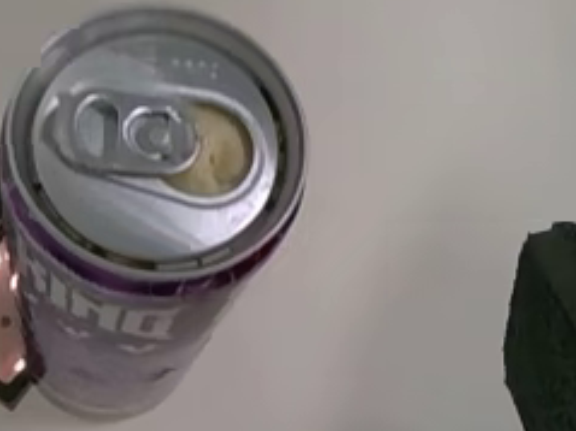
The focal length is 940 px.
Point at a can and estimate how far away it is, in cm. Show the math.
Pixel: (150, 148)
Edges: (3, 211), (295, 211)
Span in the image = 295 - 3 = 292 px
True span ≈ 5.2 cm
Distance = focal length · true span / span in the image = 940 · 5.2 / 292 = 16.7 cm
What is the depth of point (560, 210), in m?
0.352
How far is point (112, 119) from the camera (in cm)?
16.8
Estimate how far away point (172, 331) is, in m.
0.189
